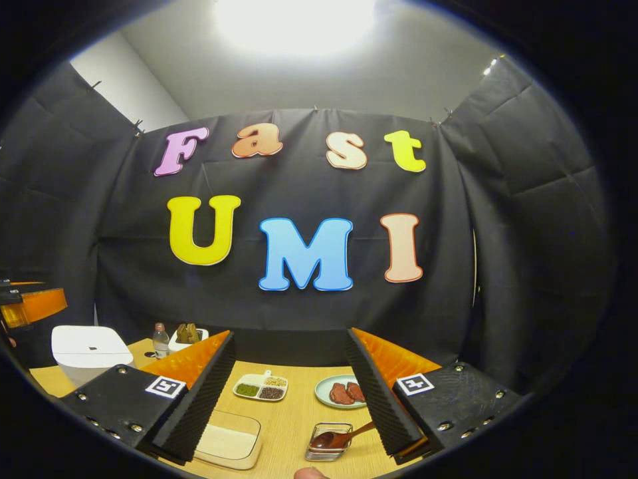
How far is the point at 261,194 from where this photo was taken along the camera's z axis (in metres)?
0.800

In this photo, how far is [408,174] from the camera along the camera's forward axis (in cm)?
87.5

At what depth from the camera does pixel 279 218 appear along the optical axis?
0.788 m

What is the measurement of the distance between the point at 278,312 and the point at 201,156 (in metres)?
0.848

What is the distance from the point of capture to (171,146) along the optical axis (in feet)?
2.664

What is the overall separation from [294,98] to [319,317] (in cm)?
221.3

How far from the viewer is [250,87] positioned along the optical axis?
1.600 meters

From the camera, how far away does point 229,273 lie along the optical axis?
2.402 ft

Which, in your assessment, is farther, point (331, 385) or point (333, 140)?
point (333, 140)

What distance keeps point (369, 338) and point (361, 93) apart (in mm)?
2209

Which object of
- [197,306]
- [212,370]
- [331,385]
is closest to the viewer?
[212,370]

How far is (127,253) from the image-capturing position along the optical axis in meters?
0.688

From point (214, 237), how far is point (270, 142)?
1.748ft

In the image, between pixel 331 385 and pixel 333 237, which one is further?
pixel 333 237

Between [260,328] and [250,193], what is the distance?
1.917 ft

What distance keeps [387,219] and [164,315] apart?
101.3cm

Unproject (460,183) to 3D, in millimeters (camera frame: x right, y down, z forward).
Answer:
(697, -301, 845)

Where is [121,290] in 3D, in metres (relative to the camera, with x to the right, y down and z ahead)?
(-0.902, 0.270, 0.648)

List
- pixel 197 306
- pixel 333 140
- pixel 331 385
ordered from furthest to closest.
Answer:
pixel 333 140, pixel 197 306, pixel 331 385

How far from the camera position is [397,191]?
0.851 m

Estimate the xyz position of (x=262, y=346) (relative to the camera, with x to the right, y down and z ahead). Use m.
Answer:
(-0.194, 0.451, 0.682)

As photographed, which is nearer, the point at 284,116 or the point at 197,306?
the point at 197,306

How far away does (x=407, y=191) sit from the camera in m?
0.854
